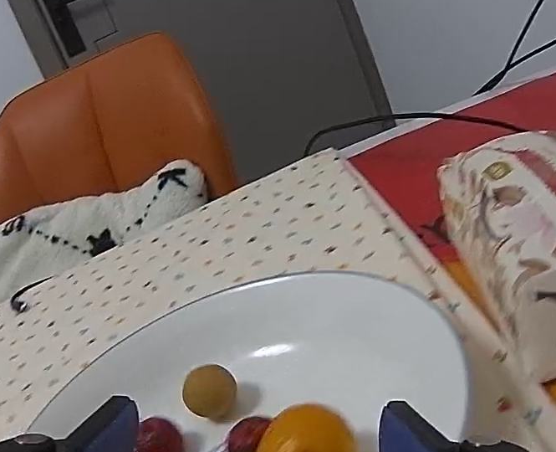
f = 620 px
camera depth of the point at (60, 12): 61.7in.
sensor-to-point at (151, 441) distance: 10.3in.
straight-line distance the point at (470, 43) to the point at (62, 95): 31.4in.
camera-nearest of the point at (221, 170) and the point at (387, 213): The point at (387, 213).
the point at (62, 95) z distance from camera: 39.3in.
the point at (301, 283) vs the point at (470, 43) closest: The point at (301, 283).
